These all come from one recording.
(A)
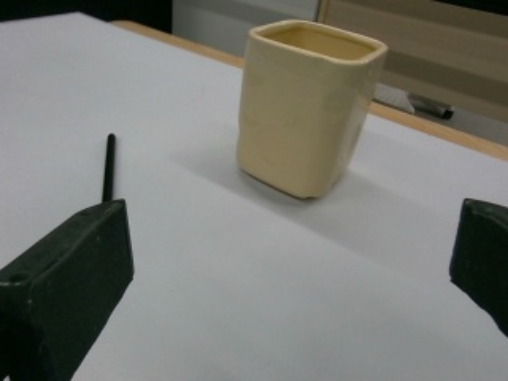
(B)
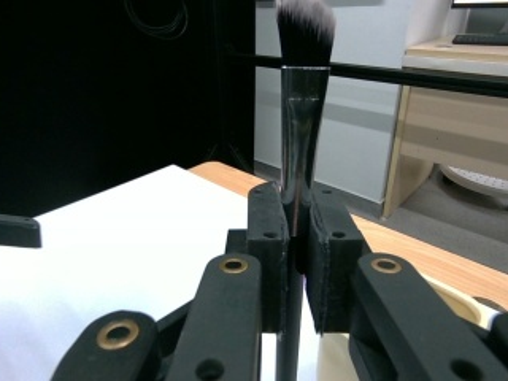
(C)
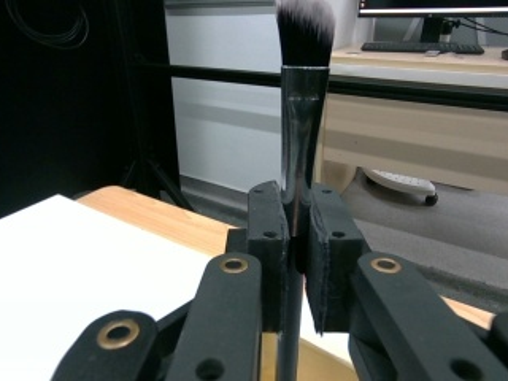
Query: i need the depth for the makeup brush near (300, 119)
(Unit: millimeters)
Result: 83 mm
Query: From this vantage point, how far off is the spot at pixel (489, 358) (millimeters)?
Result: 47 mm
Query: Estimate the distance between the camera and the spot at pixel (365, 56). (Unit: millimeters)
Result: 1253 mm
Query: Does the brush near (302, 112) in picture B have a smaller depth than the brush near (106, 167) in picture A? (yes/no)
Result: Yes
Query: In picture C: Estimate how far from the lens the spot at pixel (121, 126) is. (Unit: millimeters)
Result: 1555 mm
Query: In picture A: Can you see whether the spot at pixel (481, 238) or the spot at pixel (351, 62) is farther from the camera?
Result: The spot at pixel (351, 62)
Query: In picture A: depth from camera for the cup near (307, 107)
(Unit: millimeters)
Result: 216 mm
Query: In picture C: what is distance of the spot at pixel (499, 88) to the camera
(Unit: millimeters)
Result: 1014 mm
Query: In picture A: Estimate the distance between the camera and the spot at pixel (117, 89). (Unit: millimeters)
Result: 386 mm
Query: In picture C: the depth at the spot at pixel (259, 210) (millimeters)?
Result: 93 mm
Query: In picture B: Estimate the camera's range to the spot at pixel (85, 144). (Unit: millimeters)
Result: 1342 mm
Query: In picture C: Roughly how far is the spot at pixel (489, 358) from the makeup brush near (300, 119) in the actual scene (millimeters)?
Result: 58 mm
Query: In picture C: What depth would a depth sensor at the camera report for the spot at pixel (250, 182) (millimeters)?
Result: 1702 mm
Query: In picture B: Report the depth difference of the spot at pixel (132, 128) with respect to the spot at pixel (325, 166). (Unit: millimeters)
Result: -243 mm
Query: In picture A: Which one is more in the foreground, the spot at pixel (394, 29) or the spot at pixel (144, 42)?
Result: The spot at pixel (144, 42)
